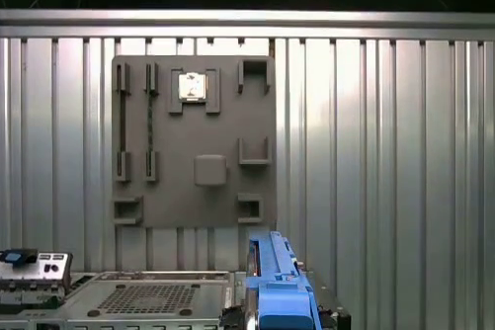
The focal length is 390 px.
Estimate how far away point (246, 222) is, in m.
0.501
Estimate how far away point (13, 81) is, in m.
0.492
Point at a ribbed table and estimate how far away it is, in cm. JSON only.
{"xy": [428, 183], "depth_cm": 51.0}
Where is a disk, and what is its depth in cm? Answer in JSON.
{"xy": [276, 283], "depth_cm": 14.1}
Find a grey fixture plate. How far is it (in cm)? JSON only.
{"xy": [197, 135], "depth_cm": 49.3}
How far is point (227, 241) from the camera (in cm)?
50.3
